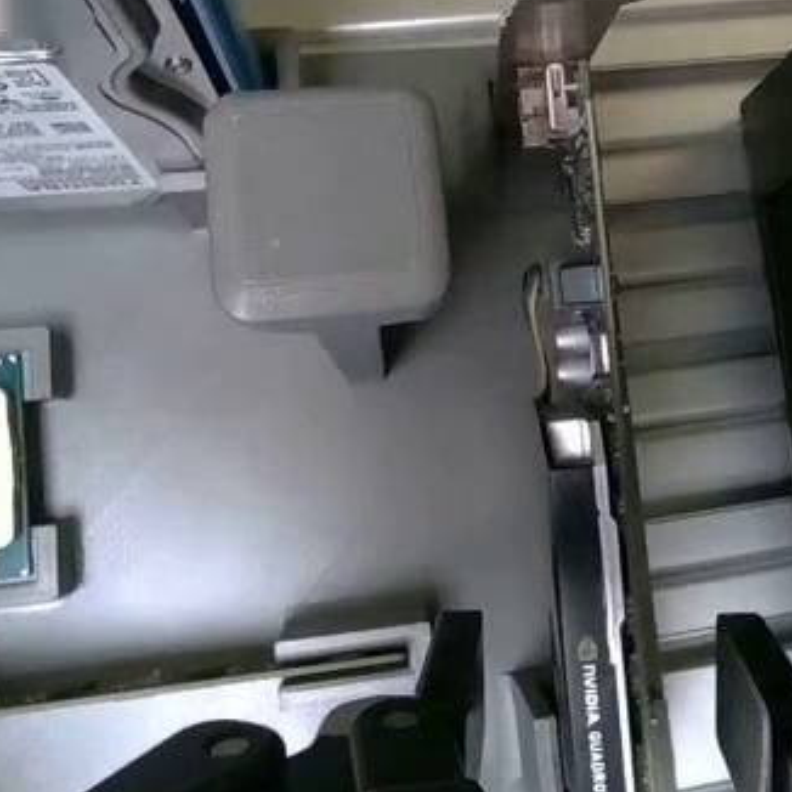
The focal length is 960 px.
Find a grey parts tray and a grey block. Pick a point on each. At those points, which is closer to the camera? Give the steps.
Grey parts tray: pixel (241, 491), depth: about 24.0 cm
Grey block: pixel (326, 212), depth: about 11.4 cm
Depths: 11.4 < 24.0
Closer: grey block
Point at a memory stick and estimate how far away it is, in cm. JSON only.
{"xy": [95, 700], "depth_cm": 20.5}
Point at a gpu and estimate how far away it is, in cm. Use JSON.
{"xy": [594, 662], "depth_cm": 17.3}
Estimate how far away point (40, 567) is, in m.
0.219
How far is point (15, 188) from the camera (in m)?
0.214
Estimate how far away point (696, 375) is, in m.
0.267
